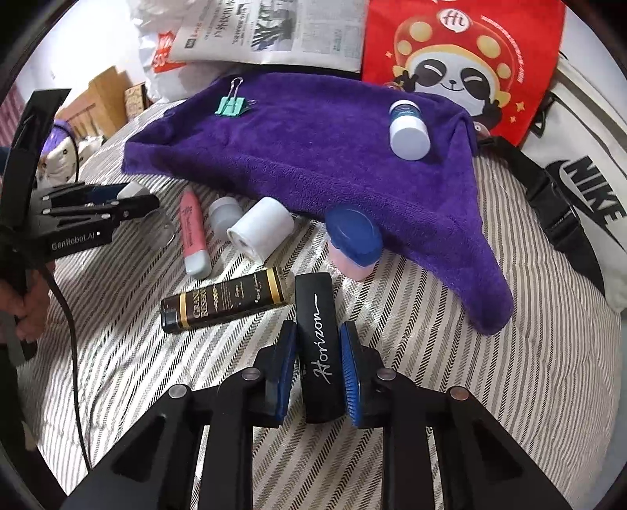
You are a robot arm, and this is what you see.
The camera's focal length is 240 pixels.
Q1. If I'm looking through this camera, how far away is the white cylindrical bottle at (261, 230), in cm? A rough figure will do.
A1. 13 cm

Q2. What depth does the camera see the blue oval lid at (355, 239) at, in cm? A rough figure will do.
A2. 11 cm

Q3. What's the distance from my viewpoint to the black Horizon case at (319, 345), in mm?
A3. 112 mm

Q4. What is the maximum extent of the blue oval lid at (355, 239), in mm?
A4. 36 mm

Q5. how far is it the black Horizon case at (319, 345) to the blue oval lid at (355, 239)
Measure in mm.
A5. 54 mm

